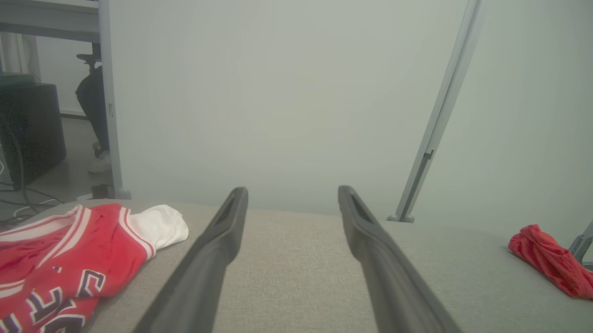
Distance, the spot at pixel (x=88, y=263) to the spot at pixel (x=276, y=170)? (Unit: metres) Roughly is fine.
approximately 0.55 m
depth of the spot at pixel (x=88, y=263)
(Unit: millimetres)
approximately 229 mm
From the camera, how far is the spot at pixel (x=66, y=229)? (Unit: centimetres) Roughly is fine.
approximately 29 cm
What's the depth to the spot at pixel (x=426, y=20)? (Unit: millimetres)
approximately 623 mm
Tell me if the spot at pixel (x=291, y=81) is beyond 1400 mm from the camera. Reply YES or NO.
NO
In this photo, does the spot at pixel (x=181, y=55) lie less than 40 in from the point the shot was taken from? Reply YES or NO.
YES
